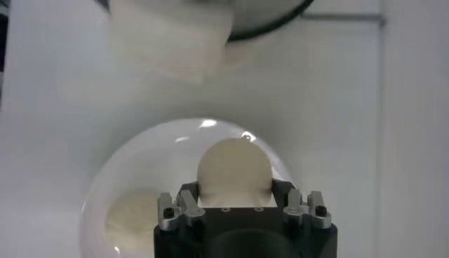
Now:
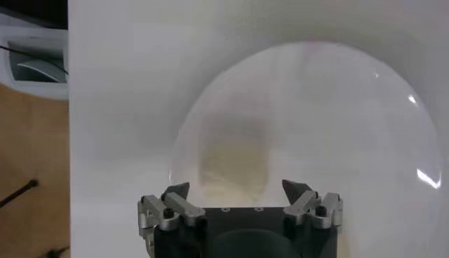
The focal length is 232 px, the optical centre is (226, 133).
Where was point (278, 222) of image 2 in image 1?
on the gripper
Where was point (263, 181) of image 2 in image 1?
hidden
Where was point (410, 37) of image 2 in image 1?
[278, 112]
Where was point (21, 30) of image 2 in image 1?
out of view
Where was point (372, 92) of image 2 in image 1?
hidden
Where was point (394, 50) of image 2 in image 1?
[267, 121]
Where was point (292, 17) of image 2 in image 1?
[189, 96]
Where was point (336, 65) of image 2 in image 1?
[219, 133]
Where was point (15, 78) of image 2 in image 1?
out of view
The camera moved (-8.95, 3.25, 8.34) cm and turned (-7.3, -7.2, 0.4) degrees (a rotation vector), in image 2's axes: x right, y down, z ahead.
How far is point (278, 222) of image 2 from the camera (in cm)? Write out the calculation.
Match in image 1: it moves with the camera, so can't triangulate
Estimated depth: about 15.3 cm
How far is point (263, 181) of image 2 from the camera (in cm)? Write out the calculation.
Match in image 1: hidden, so can't triangulate
Estimated depth: about 27.6 cm
